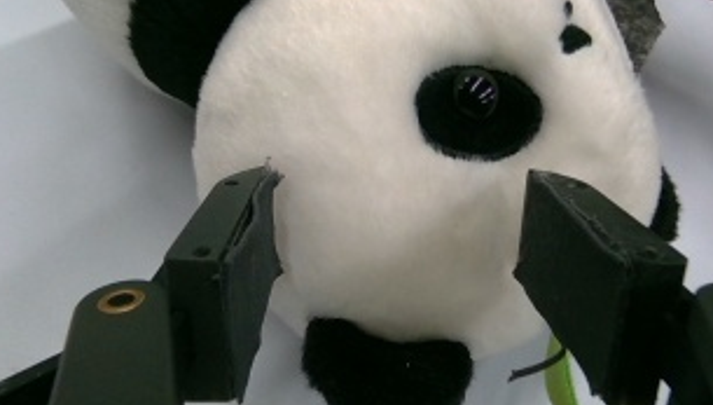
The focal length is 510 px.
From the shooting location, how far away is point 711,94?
0.341 metres

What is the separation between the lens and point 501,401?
18.0 centimetres

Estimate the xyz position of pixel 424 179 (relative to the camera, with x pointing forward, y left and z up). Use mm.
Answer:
(131, -17, 6)

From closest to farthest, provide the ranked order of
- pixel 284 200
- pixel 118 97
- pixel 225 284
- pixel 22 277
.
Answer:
pixel 225 284
pixel 284 200
pixel 22 277
pixel 118 97

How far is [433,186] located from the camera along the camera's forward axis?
131 millimetres

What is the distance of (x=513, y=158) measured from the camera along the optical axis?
0.385ft

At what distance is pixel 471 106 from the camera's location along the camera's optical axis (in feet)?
0.425

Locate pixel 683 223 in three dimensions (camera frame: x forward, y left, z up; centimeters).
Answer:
(26.0, -16.8, -1.1)

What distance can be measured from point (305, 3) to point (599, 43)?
7.5cm

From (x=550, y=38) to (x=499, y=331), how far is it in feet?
0.256

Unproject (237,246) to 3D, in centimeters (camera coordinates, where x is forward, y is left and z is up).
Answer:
(7.8, 1.8, -0.7)

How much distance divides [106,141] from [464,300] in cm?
13.7

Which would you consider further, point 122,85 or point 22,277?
point 122,85

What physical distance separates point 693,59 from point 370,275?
350 mm

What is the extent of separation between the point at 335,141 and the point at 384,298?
44mm

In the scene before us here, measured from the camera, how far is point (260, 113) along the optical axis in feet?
0.392

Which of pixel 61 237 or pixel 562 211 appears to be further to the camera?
pixel 61 237

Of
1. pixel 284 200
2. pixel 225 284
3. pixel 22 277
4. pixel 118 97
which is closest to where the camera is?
pixel 225 284

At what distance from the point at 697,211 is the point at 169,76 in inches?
10.59

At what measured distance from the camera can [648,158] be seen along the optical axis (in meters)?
0.118

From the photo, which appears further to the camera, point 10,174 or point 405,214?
point 10,174

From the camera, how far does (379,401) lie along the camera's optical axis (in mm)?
139

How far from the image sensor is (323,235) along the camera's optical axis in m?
0.131
